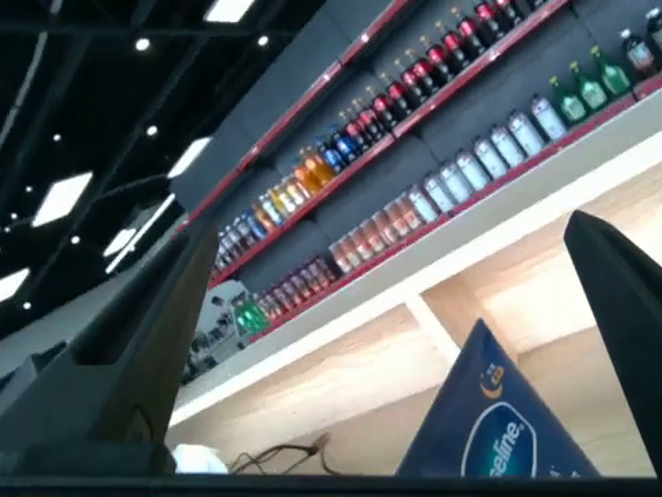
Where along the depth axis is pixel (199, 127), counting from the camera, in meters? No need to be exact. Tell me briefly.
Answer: Estimated at 5.2 metres.
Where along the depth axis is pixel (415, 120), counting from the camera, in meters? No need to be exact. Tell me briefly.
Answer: Estimated at 1.9 metres.
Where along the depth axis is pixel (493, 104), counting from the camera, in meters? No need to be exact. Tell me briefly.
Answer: Estimated at 2.0 metres.
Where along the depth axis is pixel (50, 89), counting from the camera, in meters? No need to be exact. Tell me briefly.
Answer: Estimated at 3.8 metres.
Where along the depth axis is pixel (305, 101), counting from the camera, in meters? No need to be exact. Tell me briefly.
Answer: Estimated at 2.2 metres.
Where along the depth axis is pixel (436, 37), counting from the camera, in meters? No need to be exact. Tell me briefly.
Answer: Estimated at 1.9 metres.
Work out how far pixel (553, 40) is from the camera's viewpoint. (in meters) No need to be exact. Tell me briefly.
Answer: Roughly 1.7 metres from the viewpoint.
